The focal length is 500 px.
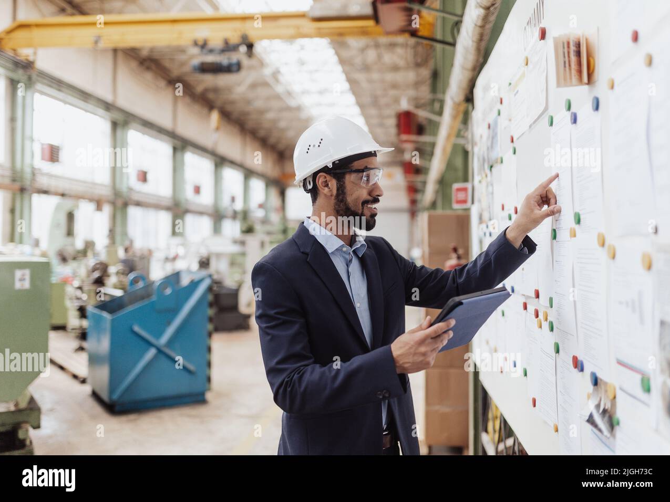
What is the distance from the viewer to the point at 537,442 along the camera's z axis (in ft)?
5.79

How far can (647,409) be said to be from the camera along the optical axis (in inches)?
39.6

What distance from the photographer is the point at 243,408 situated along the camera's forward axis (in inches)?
215

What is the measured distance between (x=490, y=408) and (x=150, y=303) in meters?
3.65

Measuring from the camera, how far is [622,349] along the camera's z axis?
1.10m

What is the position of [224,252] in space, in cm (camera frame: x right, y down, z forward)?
(-255, 4, 1153)

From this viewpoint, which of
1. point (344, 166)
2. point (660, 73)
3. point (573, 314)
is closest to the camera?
point (660, 73)

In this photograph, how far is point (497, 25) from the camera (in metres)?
2.80

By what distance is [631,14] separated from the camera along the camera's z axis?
1.01m

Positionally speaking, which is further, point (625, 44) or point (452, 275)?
point (452, 275)

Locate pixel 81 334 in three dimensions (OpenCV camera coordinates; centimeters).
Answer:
(-425, 140, 840)

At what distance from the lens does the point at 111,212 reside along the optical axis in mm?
13654

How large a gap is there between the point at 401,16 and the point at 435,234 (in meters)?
2.27

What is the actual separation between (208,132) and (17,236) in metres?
9.36

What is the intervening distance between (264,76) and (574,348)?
15.7m

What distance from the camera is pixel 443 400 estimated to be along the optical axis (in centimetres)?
416

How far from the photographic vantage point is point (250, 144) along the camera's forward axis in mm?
23081

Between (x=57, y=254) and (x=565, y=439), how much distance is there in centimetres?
1045

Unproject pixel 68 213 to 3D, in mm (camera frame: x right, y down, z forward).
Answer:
(-5371, -757, 10104)

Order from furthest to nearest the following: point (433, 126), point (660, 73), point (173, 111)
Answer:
point (173, 111)
point (433, 126)
point (660, 73)

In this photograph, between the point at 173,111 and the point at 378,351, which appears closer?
the point at 378,351

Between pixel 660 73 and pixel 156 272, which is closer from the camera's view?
pixel 660 73

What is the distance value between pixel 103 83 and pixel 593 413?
14224 millimetres
